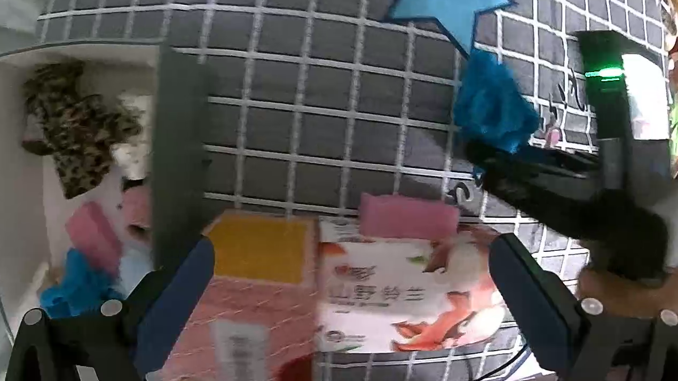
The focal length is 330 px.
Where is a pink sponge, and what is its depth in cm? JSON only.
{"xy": [408, 217], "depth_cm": 22.0}
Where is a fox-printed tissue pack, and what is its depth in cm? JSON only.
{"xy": [402, 297], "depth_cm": 20.3}
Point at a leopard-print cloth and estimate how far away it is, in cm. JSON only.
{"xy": [77, 126], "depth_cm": 17.3}
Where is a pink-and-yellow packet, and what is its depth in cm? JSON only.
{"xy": [247, 318], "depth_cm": 11.0}
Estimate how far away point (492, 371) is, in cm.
27.9
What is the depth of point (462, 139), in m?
0.27
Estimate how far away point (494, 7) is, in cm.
26.9
